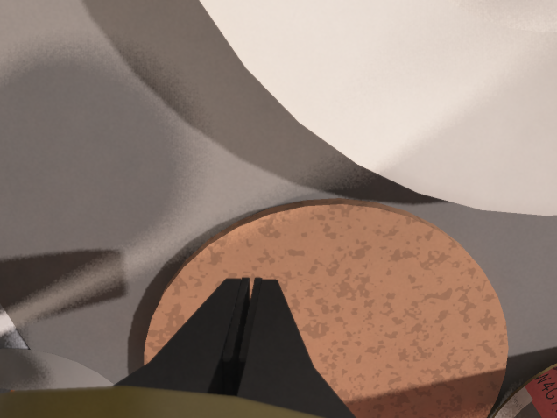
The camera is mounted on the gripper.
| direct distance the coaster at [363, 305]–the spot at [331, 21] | 0.07 meters |
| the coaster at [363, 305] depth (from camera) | 0.13 meters |
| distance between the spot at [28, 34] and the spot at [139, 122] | 0.03 meters |
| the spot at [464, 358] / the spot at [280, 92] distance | 0.09 meters |
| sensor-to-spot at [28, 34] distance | 0.11 meters |
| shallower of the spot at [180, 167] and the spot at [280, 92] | The spot at [280, 92] |
